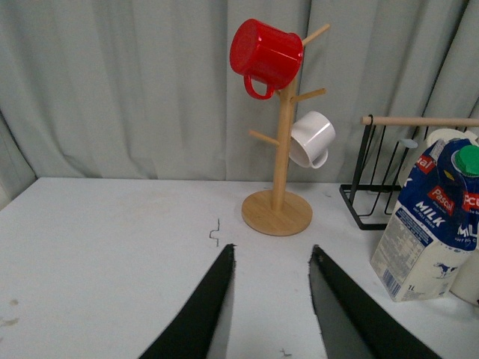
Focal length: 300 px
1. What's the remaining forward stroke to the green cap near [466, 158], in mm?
191mm
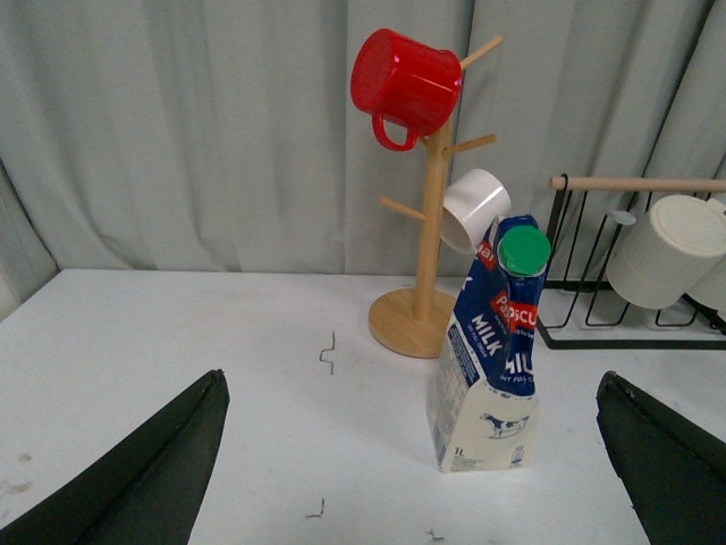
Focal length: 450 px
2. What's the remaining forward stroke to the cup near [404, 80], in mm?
311mm
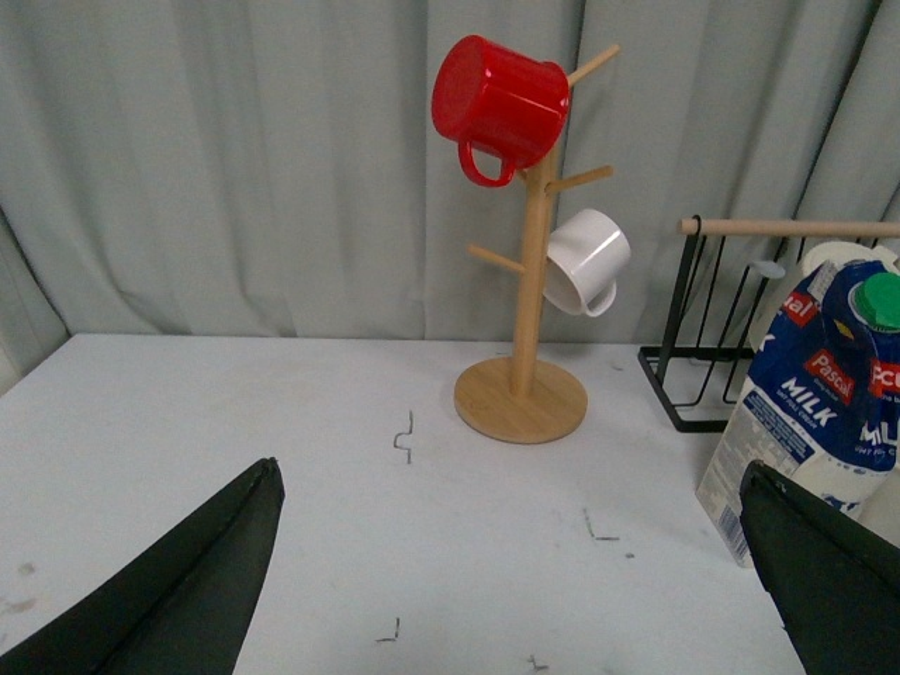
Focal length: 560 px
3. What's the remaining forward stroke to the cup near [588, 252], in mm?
368mm
